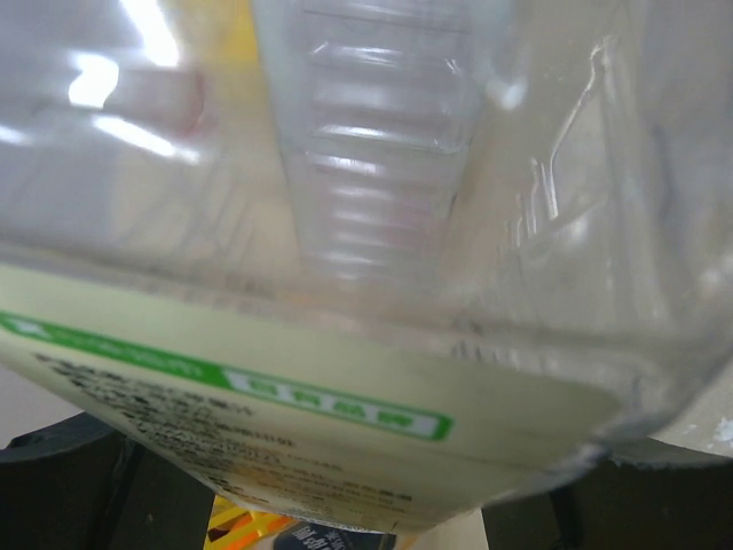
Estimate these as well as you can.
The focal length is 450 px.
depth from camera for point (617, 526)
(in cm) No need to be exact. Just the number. 6
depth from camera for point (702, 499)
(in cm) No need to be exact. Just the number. 4
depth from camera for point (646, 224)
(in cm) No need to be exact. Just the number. 23
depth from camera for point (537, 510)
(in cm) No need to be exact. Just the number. 8
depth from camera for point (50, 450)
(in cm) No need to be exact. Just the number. 6
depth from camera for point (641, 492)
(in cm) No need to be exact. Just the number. 5
